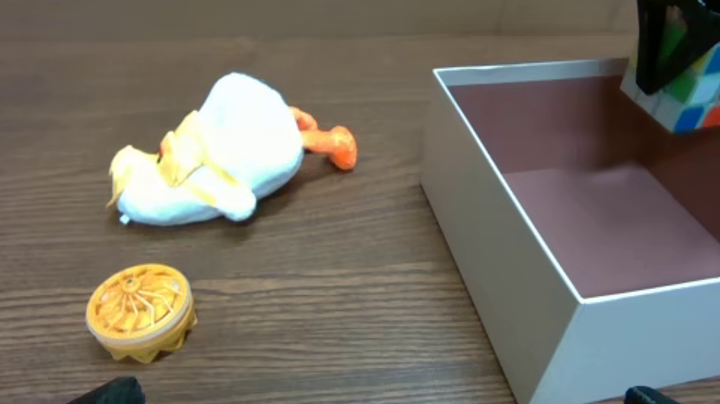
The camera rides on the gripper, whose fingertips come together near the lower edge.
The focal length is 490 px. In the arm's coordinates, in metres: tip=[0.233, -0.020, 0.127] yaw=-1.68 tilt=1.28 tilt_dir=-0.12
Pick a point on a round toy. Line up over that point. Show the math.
Round toy: pixel (141, 317)
Spot straight below the gripper: below the image
Error right in the image ≈ -0.118 m
Error up in the image ≈ 0.101 m
Image right, in the arm's axes = (cos(yaw), sin(yaw)) = (cos(-1.68), sin(-1.68)) = (-0.109, -0.994)
Image up, in the arm's axes = (-sin(yaw), cos(yaw)) = (0.994, -0.109)
Move = error right × image right + error up × image up = -0.118 × (-0.109, -0.994) + 0.101 × (0.994, -0.109) = (0.113, 0.106) m
New position = tip + move = (0.233, -0.020) + (0.113, 0.106) = (0.346, 0.086) m
Distance to move = √(0.113² + 0.106²) = 0.155 m
Lined up already (within 0.02 m)? 0.155 ≥ 0.02, so no
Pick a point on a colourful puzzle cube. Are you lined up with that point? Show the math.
Colourful puzzle cube: pixel (710, 96)
Spot straight below the gripper: below the image
Error right in the image ≈ 0.193 m
Error up in the image ≈ 0.218 m
Image right, in the arm's axes = (cos(yaw), sin(yaw)) = (cos(-1.68), sin(-1.68)) = (-0.109, -0.994)
Image up, in the arm's axes = (-sin(yaw), cos(yaw)) = (0.994, -0.109)
Move = error right × image right + error up × image up = 0.193 × (-0.109, -0.994) + 0.218 × (0.994, -0.109) = (0.196, -0.216) m
New position = tip + move = (0.233, -0.020) + (0.196, -0.216) = (0.429, -0.236) m
Distance to move = √(0.196² + (-0.216)²) = 0.292 m
Lined up (within 0.02 m)? 0.292 ≥ 0.02, so no
